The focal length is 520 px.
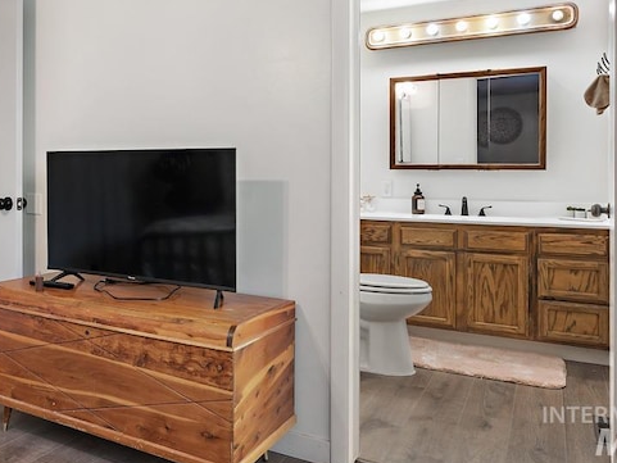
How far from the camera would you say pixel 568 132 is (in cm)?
355

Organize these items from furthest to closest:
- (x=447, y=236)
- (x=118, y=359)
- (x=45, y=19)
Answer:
(x=447, y=236) > (x=45, y=19) > (x=118, y=359)

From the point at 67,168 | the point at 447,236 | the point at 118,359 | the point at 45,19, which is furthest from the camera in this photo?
the point at 447,236

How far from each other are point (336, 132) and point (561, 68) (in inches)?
93.8

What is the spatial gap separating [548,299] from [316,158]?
6.57ft

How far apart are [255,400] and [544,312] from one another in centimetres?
217

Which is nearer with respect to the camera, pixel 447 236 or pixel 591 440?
pixel 591 440

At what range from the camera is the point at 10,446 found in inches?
87.5

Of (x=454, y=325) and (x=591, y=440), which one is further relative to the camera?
(x=454, y=325)

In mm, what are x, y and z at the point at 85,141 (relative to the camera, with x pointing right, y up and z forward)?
(-1134, 457, 2691)

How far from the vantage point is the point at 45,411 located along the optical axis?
7.15 feet

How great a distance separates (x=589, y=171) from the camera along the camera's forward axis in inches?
138

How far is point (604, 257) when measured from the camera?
305 cm

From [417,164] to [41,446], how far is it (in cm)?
303

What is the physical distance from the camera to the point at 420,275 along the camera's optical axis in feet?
11.7

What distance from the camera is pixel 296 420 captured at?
2.14 metres

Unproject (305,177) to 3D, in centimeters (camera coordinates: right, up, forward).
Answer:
(-1, 22, 209)

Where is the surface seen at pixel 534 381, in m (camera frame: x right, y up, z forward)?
(1.27, -0.84, 2.87)

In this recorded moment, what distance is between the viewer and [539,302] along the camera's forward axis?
3.23 metres

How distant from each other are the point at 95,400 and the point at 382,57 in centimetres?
326

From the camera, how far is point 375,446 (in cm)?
219

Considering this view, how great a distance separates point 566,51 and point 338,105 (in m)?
2.40

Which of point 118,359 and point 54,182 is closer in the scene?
point 118,359
